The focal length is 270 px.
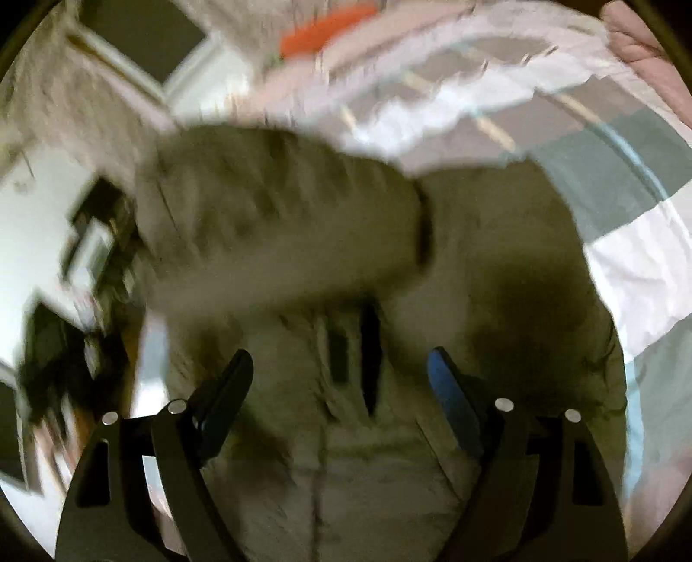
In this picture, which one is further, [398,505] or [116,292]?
[116,292]

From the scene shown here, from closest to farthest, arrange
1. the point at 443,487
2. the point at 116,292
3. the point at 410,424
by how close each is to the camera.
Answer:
the point at 443,487 → the point at 410,424 → the point at 116,292

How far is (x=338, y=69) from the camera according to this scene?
0.729 m

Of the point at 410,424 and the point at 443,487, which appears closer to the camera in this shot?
the point at 443,487

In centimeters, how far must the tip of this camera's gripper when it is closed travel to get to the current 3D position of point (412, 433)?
12.9

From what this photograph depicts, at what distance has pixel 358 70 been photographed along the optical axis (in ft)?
2.203

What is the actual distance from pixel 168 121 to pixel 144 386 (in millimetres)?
1529

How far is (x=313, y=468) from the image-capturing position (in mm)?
216

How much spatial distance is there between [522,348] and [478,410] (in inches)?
5.49

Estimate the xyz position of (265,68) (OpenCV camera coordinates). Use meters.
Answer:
(-0.388, -1.091, 0.994)

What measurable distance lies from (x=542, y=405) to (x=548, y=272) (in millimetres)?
108

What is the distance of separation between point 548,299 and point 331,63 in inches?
40.21

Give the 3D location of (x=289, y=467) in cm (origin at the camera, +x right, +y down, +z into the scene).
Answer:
(-5.5, 19.4, 22.8)

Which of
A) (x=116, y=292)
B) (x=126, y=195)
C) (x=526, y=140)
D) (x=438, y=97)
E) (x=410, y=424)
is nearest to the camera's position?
(x=410, y=424)

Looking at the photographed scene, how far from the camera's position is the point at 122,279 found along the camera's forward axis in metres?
1.266

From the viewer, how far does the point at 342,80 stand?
0.691m

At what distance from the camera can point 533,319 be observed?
0.170 metres

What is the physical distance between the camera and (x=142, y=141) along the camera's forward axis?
114.2 centimetres

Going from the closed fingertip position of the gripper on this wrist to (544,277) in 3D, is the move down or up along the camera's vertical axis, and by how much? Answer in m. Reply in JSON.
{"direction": "up", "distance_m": 0.041}

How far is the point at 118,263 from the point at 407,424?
1840mm

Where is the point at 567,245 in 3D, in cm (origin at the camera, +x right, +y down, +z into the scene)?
(19.3, -3.2, 16.6)

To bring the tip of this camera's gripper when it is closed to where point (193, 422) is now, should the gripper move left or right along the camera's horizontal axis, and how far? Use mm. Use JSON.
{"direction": "left", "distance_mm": 48}

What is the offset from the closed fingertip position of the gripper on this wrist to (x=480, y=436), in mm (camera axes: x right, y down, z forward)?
(40, 10, -67)

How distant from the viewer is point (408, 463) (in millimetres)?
181

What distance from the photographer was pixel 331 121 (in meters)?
0.550

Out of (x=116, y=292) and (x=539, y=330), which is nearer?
(x=539, y=330)

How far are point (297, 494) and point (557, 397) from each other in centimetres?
25.2
